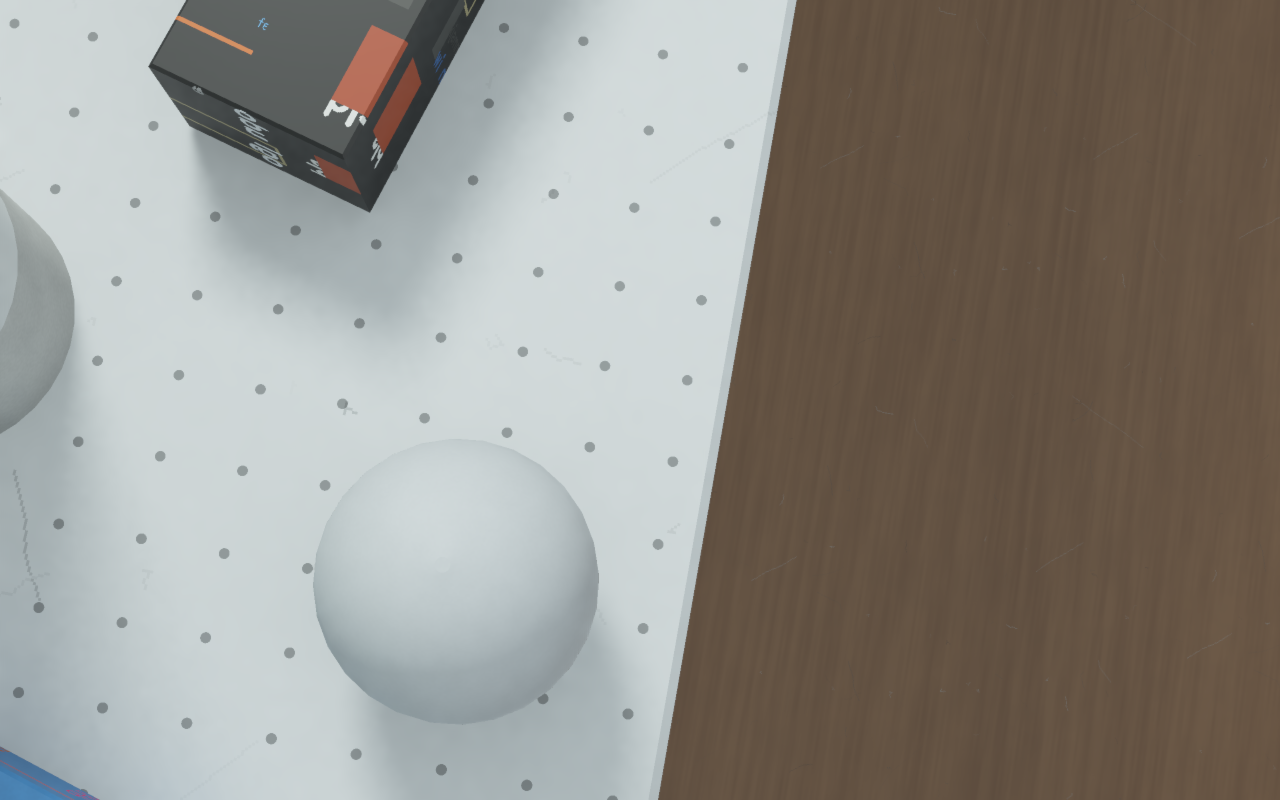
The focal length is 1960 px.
Question: Check the photo: how much farther is the spot at pixel column 695, row 606 than the spot at pixel column 400, row 693?
Answer: 93.5 cm

Question: Which one is closer to the lens, the spot at pixel column 779, row 116 or the ball at column 456, row 581, in this image?
Answer: the ball at column 456, row 581

Question: Estimate the distance that separates the spot at pixel column 11, row 278 and the spot at pixel column 377, row 685.
Answer: 10.9 cm

Question: how far is the spot at pixel column 695, row 606 from the ball at column 456, row 581 in real life
Answer: 95.3 cm

Question: How far is the spot at pixel column 290, row 35 to the spot at pixel column 779, row 116?
Answer: 99.4 cm

Question: From the camera's point of view, is the spot at pixel column 290, row 35 more than 16 cm away?
Answer: yes

Question: How far is the spot at pixel column 11, row 278 from me, looking through this camera?
Answer: 38.9 cm

